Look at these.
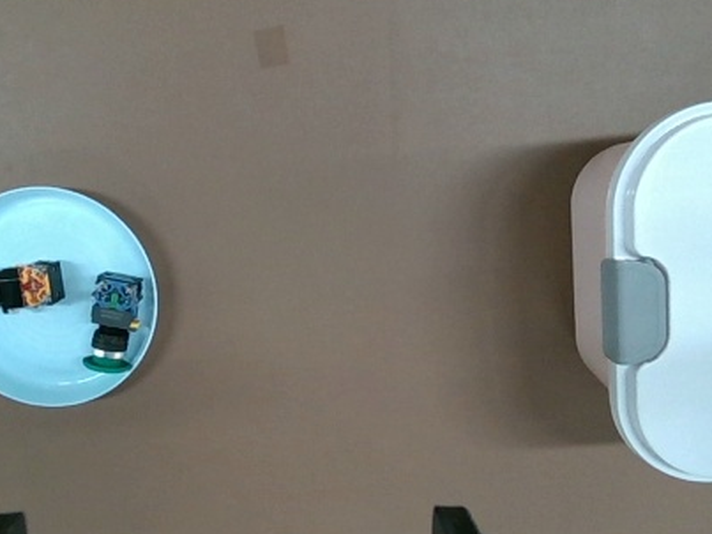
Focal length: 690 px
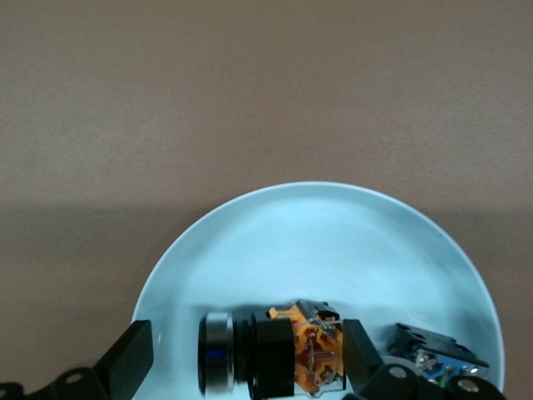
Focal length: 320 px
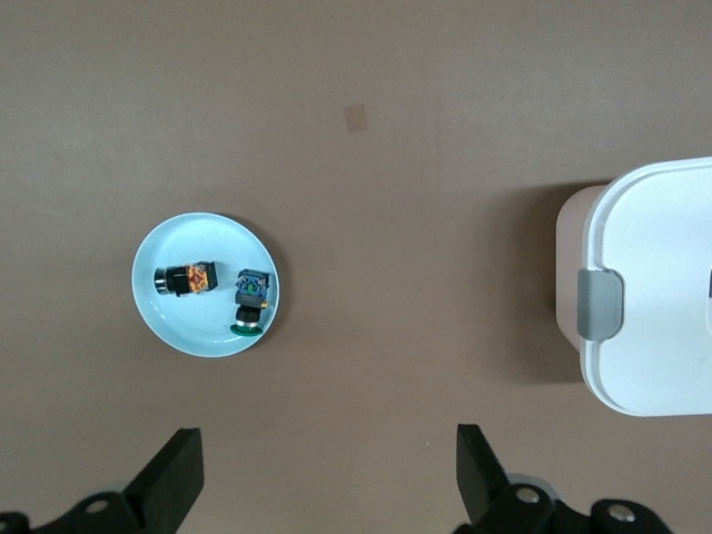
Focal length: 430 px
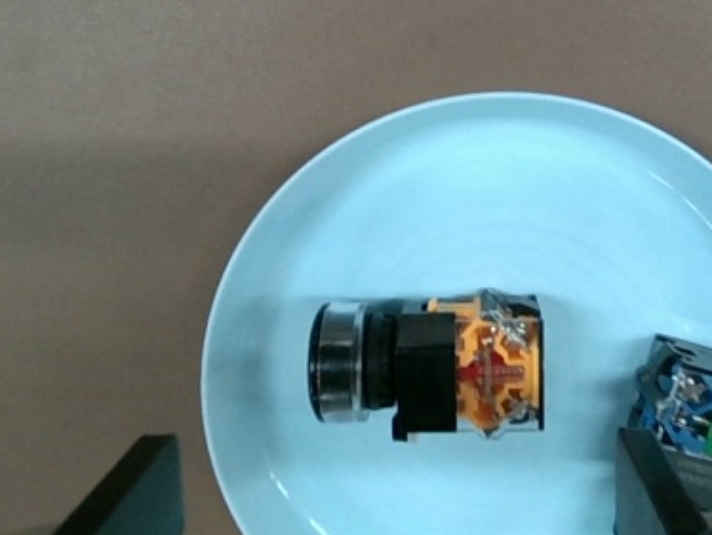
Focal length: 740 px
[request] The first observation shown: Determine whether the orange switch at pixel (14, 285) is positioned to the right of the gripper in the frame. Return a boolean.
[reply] false
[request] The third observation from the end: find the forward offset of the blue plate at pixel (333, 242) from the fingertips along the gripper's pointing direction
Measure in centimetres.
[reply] 1.1 centimeters more.
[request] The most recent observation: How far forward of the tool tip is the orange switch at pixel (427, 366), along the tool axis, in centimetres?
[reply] About 4.1 centimeters.
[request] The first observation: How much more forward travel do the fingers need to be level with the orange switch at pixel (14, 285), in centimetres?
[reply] 38.3 centimeters in the pointing direction.
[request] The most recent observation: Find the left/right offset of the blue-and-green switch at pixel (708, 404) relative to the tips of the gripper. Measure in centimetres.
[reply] For the blue-and-green switch at pixel (708, 404): 8.3 centimeters right.
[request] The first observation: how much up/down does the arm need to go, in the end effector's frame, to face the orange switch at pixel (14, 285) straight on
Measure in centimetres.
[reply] Jog 1.1 centimeters up.
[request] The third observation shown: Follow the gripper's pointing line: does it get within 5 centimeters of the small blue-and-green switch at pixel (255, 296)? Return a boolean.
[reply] false
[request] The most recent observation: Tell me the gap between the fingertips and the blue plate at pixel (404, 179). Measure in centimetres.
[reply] 8.9 centimeters, roughly.
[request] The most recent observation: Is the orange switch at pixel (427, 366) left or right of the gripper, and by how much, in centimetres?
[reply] Looks like 0.4 centimeters right.
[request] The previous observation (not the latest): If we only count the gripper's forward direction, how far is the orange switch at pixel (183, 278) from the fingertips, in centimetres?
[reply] 35.5 centimeters from the fingertips.
